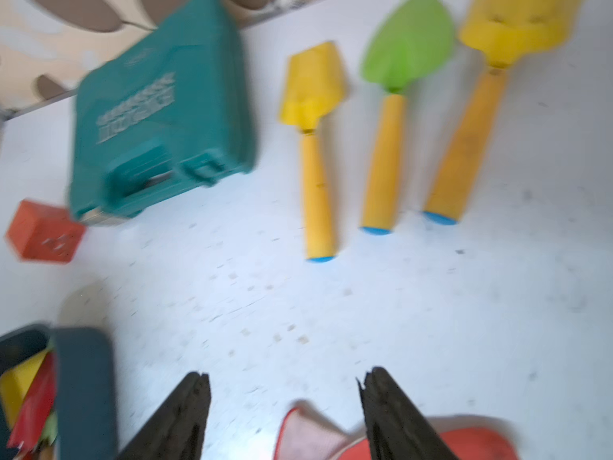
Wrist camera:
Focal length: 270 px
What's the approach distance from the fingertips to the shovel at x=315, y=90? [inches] Roughly 8.1 in.
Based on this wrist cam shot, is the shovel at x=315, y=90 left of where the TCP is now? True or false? False.
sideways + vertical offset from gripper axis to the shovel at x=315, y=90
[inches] 1.1 in to the right, 3.4 in up.
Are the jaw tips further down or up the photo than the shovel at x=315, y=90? Down.
